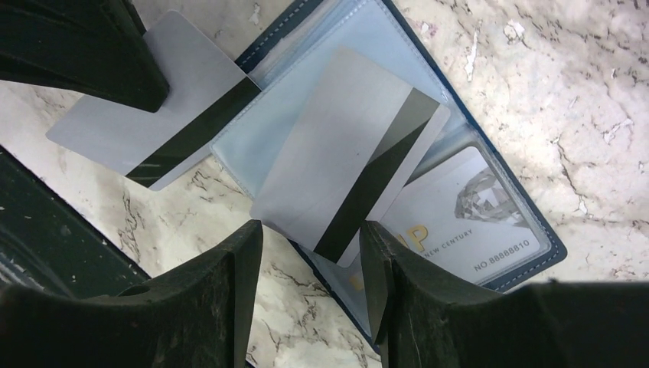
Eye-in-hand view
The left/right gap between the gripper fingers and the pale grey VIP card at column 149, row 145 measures 2.9 in to the left.
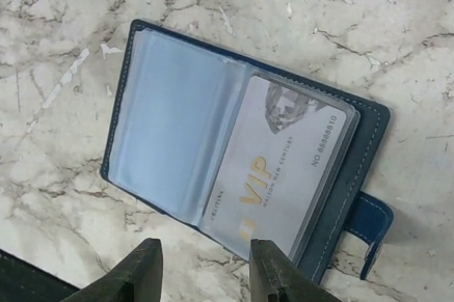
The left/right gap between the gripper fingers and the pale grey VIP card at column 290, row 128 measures 1.5 in to the right.
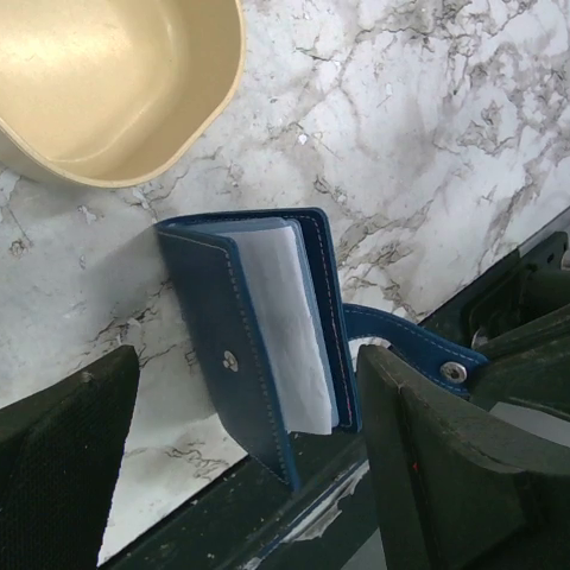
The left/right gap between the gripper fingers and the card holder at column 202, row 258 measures 0.7 in to the left.
